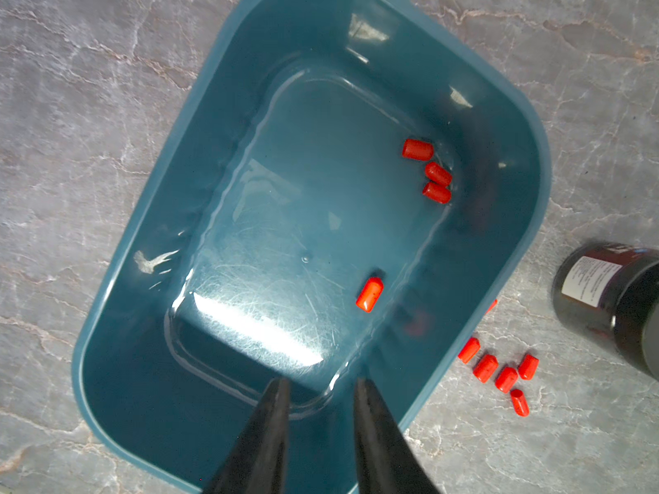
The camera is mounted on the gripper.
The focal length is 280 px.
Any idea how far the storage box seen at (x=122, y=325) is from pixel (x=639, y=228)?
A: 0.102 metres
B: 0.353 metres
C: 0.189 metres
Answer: B
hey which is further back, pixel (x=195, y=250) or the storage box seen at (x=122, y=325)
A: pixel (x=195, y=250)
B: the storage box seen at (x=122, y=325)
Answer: A
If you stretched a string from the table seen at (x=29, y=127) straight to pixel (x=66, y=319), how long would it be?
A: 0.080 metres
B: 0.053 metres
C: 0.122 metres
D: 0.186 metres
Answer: C
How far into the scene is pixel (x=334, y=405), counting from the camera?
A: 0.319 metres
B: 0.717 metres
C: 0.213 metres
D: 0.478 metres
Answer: C
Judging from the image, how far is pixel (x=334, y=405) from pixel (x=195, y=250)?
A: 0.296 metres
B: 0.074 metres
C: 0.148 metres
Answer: C
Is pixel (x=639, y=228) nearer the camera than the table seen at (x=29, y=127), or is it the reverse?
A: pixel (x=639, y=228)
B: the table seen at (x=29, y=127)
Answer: B
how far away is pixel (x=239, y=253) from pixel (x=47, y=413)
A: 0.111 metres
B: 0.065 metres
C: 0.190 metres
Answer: C
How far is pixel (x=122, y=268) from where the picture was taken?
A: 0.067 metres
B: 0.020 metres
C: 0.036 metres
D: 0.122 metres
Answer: D
